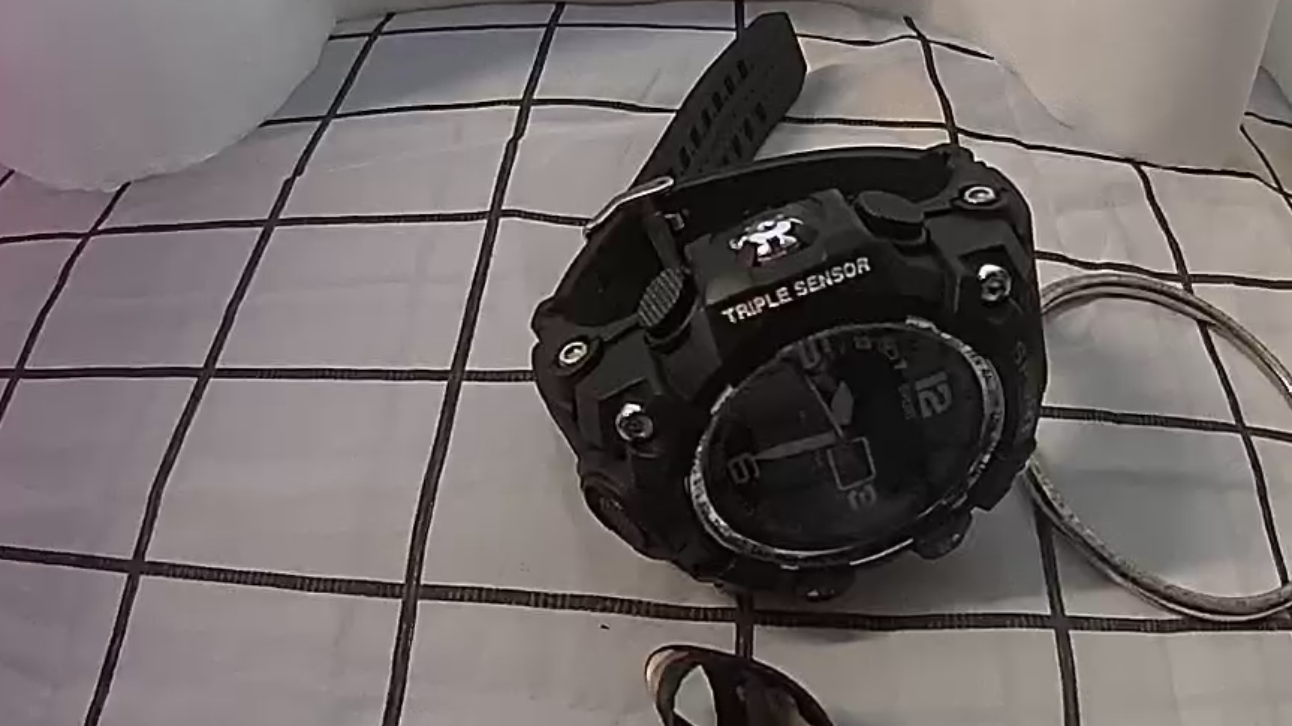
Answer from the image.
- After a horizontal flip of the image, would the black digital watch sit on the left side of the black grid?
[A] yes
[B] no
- A
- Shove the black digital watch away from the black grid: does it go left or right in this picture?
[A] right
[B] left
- A
